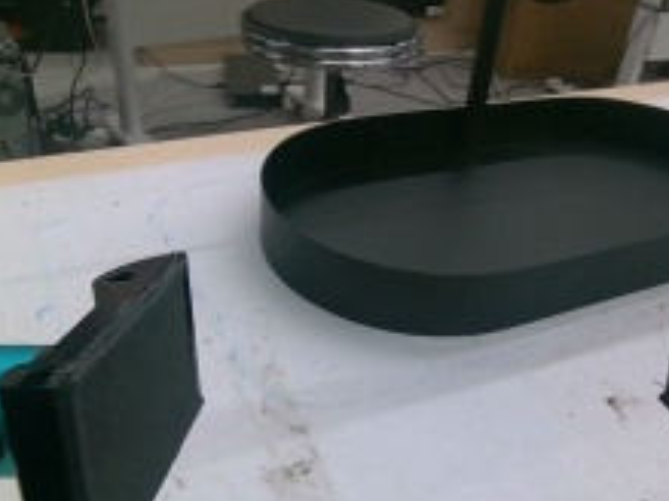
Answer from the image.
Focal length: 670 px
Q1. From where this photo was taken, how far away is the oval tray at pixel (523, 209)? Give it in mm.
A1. 357 millimetres

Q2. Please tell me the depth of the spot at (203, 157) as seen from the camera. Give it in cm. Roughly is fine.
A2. 39 centimetres

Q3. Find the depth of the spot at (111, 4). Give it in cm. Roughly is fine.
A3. 161 centimetres

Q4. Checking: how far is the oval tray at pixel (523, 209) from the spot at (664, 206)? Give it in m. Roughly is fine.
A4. 0.09 metres

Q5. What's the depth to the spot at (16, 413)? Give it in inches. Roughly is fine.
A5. 3 inches

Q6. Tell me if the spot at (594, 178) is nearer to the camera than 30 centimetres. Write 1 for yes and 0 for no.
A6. 0

